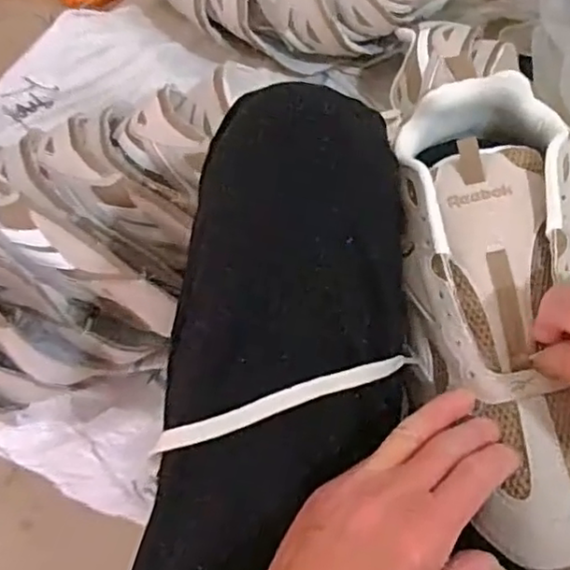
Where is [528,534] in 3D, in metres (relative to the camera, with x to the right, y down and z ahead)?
(0.117, 0.117, 0.303)

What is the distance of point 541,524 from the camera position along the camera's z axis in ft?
0.98

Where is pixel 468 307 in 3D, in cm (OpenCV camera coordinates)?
(9.4, 1.1, 31.4)

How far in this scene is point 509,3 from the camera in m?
0.68

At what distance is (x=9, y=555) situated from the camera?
2.538ft

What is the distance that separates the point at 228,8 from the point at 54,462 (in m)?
0.45

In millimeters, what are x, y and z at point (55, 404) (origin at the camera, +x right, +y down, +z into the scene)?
(-182, 94, 625)

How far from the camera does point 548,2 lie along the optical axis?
21.65 inches

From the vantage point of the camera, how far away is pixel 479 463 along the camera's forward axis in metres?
0.28

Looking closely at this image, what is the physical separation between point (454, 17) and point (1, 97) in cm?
48.8

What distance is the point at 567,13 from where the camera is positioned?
54.2cm

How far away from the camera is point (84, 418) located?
0.63m

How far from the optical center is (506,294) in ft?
1.02

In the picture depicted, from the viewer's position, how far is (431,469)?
279 millimetres
